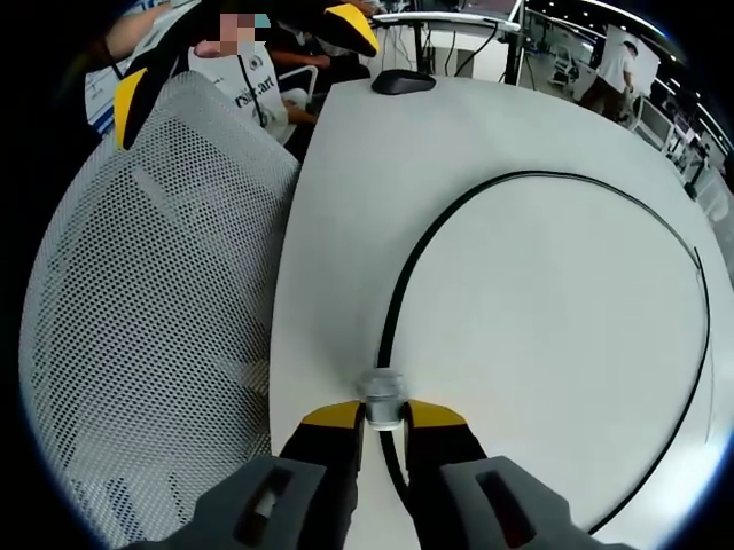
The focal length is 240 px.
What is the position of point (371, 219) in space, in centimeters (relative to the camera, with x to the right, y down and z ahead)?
(-0.4, -5.0, 17.8)

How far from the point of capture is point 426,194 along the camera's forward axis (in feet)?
0.602

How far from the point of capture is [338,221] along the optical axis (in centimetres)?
18.0

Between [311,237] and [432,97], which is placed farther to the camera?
[432,97]

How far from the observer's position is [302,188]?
0.663 ft

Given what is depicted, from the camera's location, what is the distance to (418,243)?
0.517 feet

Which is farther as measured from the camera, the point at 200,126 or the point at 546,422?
the point at 200,126

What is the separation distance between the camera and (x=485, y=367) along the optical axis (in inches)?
4.98

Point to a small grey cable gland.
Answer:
(381, 390)

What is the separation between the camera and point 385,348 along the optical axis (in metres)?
0.131

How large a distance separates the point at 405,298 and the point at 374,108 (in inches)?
10.63

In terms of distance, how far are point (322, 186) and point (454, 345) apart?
168 mm

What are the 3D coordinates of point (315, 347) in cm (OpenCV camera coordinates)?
(-3.7, 3.8, 14.2)

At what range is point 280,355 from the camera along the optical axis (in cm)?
14.1

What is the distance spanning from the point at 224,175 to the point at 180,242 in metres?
0.070

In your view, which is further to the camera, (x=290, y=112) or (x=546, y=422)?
(x=290, y=112)

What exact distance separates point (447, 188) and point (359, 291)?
114mm

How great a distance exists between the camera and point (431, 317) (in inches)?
5.61
